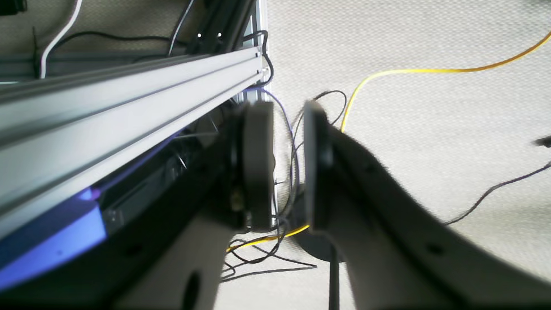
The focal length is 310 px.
Question: Depth of the surface at 492,131 from the viewer?
Answer: Roughly 18.8 inches

Question: Depth of the surface at 320,71 from the viewer?
Answer: Roughly 19.0 inches

Question: Depth of the surface at 414,77 from the viewer?
Answer: Roughly 18.3 inches

Question: Depth of the surface at 550,47 from the viewer?
Answer: Roughly 16.4 inches

Question: Depth of the surface at 406,68 from the viewer?
Answer: Roughly 18.1 inches

Question: Depth of the surface at 383,65 from the viewer?
Answer: Roughly 18.2 inches

